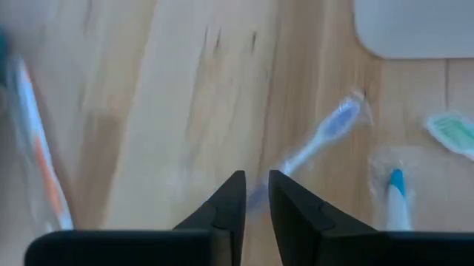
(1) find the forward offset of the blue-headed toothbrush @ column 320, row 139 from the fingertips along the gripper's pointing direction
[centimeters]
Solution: roughly 5.5 centimeters
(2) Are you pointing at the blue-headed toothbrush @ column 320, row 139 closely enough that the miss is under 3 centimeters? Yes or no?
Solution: no
